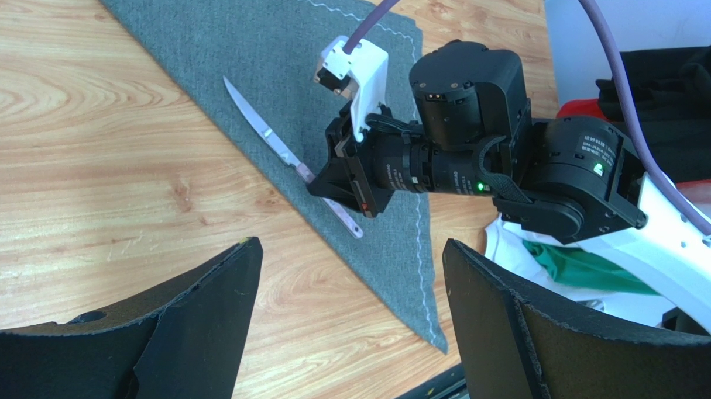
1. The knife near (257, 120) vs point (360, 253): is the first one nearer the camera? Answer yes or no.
Yes
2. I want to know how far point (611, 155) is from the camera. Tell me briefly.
Relative to the camera, point (611, 155) sits at a depth of 25.4 cm.
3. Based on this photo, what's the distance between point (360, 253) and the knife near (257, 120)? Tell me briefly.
The 3D distance between point (360, 253) and the knife near (257, 120) comes to 19.8 cm.
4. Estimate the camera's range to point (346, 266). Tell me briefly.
In this image, the depth of point (346, 266) is roughly 46.0 cm.
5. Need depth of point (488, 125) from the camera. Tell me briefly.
In camera coordinates, point (488, 125) has a depth of 25.5 cm.
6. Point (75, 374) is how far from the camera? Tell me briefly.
The distance between the lens and point (75, 374) is 5.2 cm.
